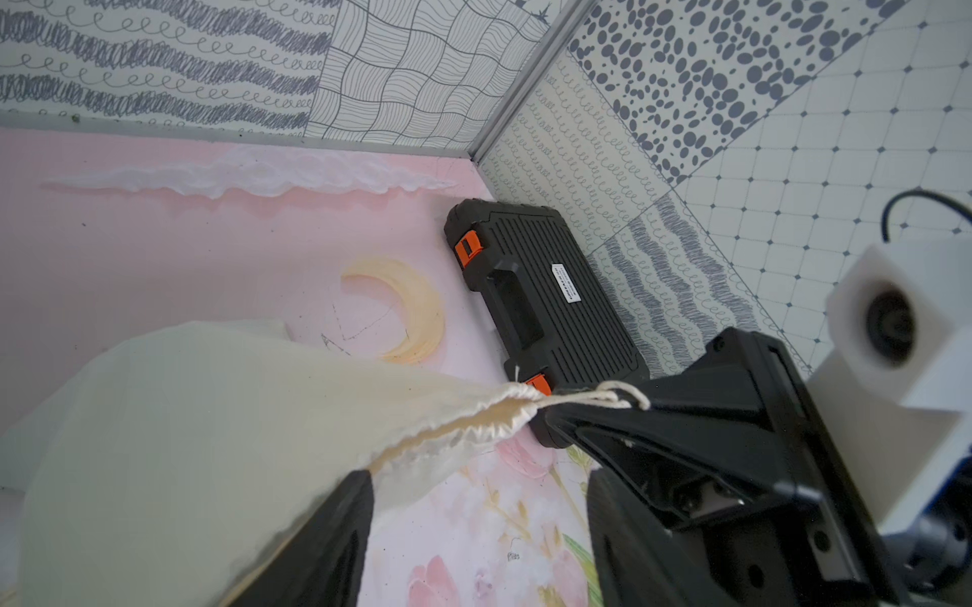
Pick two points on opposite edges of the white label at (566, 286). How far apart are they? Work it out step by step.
Physical size ~ 7.0 cm
Opposite edges: (555, 264), (574, 302)
Size in pixels = sqrt((574 - 555)**2 + (302 - 264)**2) = 42 px
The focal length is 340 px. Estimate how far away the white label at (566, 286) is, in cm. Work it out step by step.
Distance from the camera = focal length * physical size / size in pixels = 340 * 7.0 / 42 = 56.7 cm
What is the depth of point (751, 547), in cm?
13.3
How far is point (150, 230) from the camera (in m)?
0.331
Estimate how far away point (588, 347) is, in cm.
53.1
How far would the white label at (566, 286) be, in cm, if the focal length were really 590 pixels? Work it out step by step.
Distance from the camera = focal length * physical size / size in pixels = 590 * 7.0 / 42 = 98.3 cm
